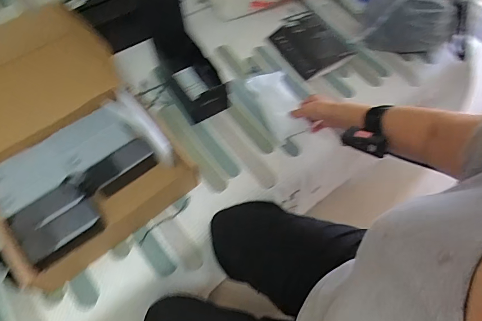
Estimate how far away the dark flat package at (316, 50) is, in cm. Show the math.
Edges: (285, 19), (333, 69)
True size ≈ 18.5 cm
Size in the image = sqrt((333 - 285)^2 + (69 - 19)^2) = 69 px
Focal length ≈ 340 px
Distance = focal length * true size / size in the image = 340 * 18.5 / 69 = 91.2 cm
